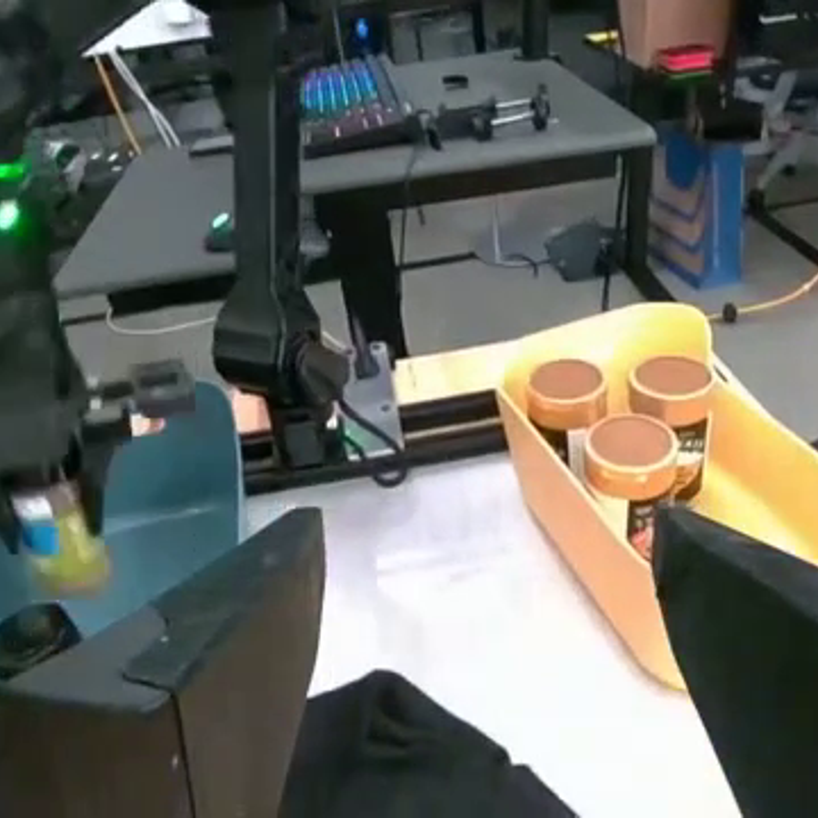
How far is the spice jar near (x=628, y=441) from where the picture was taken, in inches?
18.3 inches.
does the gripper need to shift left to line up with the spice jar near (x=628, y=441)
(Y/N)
N.
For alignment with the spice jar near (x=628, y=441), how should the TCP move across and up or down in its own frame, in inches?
4.5 inches right, 5.0 inches down.
